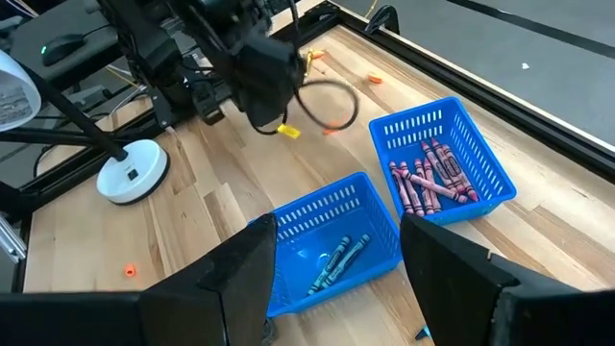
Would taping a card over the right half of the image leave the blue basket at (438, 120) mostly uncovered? no
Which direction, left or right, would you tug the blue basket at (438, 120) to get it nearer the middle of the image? left
